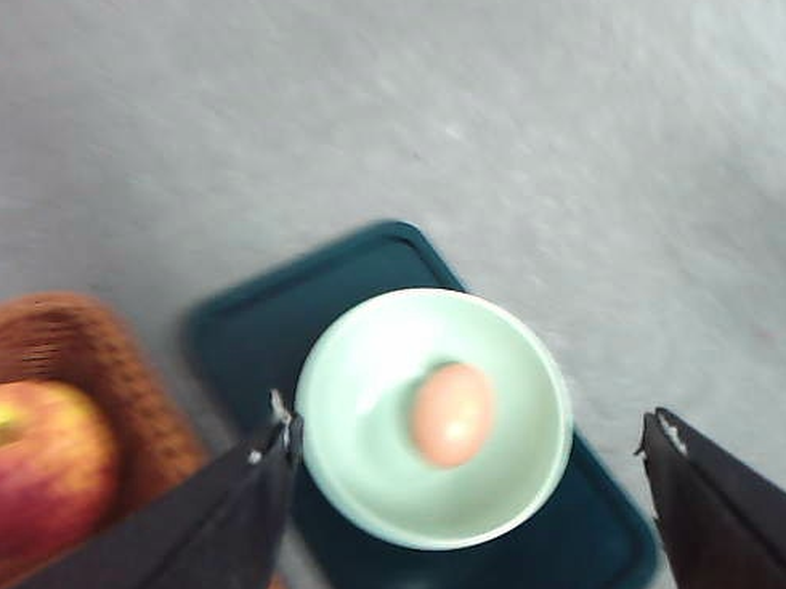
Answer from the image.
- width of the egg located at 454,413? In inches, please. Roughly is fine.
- 2 inches
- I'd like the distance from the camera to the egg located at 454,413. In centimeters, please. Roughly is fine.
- 40 centimeters
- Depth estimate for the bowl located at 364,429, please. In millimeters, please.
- 410 millimeters
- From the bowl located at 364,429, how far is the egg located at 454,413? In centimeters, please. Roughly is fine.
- 5 centimeters
